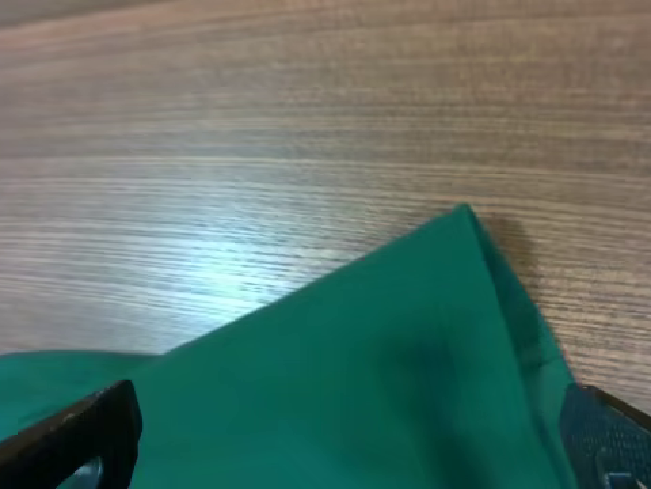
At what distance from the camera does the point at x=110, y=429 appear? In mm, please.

86 millimeters or so.

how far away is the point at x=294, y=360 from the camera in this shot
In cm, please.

Approximately 18.6 centimeters.

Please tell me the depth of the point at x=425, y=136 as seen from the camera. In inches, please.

7.2 inches, roughly.

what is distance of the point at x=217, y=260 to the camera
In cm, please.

About 21.3 centimeters from the camera.

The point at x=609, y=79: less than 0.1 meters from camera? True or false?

False

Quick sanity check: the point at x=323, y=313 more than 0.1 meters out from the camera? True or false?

True

